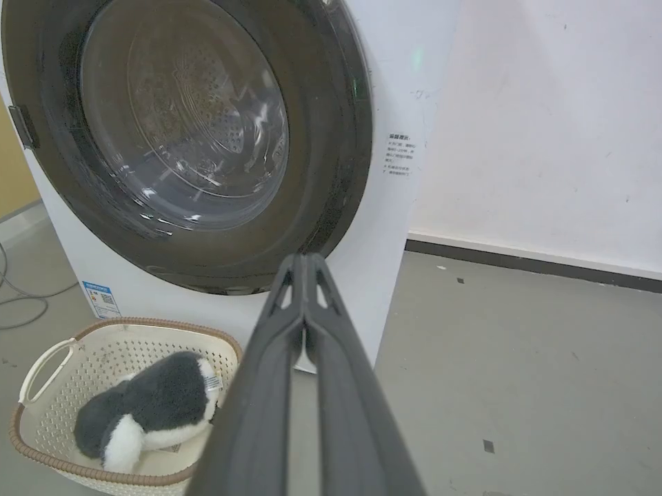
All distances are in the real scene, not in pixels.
A straight line from the spot at (34,264) to the spot at (358,136) would be 1071 millimeters long.
The straight-line distance between the spot at (70,220) and the spot at (93,162) is 160 millimeters.
Looking through the camera, the spot at (34,264) is about 893 millimeters away.
For the spot at (70,220) versus the spot at (93,162), closer to the camera is the spot at (93,162).
From the lens, the spot at (257,25) is about 311 millimeters away.
Of the spot at (147,282) and the spot at (46,136), the more remote from the camera is the spot at (147,282).
The actual distance between the spot at (257,25) and the spot at (147,282) is close to 481 millimeters.
In camera coordinates, the spot at (358,136) has a depth of 329 millimeters.
